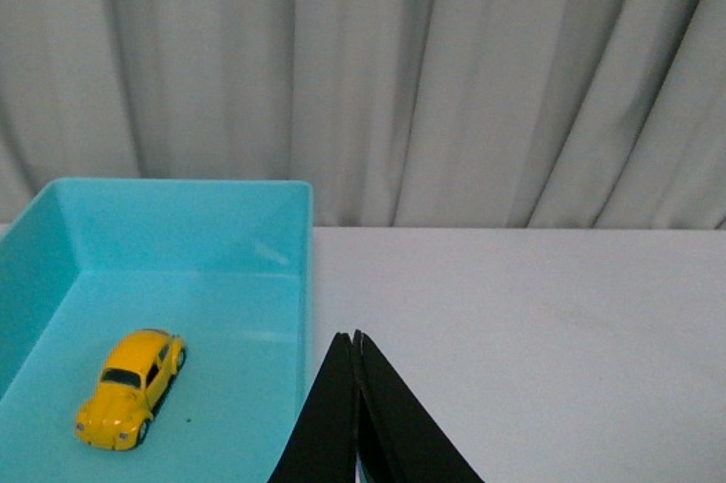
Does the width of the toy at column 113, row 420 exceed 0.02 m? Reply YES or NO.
YES.
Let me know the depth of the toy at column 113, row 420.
It's about 14.4 in away.
